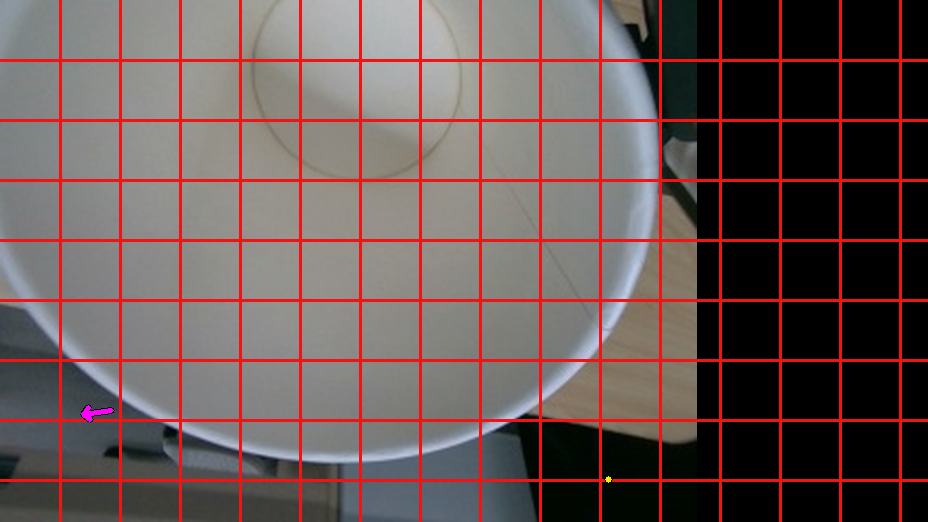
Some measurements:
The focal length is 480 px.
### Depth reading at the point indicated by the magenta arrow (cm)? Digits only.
178

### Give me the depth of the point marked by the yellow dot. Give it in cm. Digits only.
126

